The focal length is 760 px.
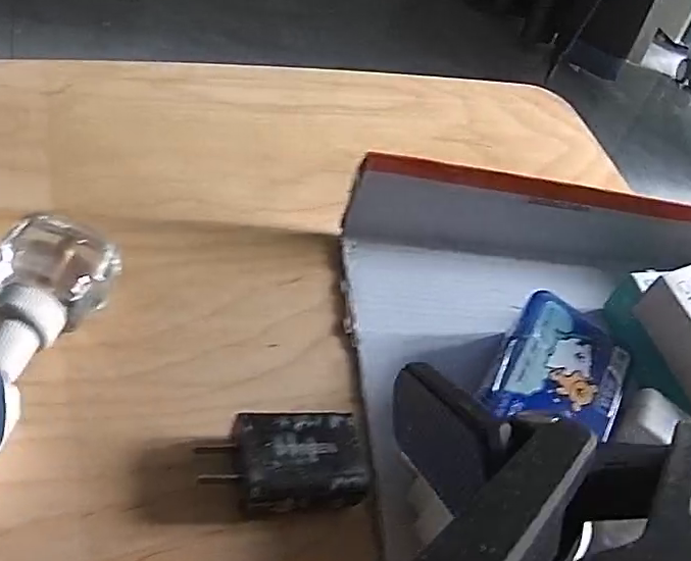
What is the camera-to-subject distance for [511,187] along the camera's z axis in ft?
1.178

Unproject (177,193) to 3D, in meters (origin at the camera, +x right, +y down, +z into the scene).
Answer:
(-0.080, -0.041, 0.353)

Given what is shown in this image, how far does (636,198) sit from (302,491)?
0.786ft

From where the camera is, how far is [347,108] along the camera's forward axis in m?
0.435

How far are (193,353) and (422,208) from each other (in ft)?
0.423

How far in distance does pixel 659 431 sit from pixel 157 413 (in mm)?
199

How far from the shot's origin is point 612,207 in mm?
380

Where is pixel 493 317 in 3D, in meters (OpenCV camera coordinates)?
(0.071, 0.018, 0.358)

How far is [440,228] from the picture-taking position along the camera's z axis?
368 mm

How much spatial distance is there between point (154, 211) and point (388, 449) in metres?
0.151

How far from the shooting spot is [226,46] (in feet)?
3.599

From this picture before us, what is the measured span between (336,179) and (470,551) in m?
0.328

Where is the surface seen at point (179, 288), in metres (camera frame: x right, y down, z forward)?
(-0.070, 0.004, 0.317)

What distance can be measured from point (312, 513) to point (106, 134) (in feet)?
0.702

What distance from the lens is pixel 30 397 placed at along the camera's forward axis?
0.263 metres

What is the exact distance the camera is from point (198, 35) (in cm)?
109.2

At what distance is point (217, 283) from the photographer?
0.326 m

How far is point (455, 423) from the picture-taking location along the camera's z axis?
122 mm

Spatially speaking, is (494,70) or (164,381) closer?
(164,381)

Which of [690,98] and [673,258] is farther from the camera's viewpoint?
[690,98]

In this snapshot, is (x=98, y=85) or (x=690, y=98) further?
(x=690, y=98)

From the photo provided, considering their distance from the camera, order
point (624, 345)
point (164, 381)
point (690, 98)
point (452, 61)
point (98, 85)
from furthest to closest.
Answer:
point (690, 98), point (452, 61), point (98, 85), point (624, 345), point (164, 381)

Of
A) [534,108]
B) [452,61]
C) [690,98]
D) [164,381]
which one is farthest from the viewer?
[690,98]
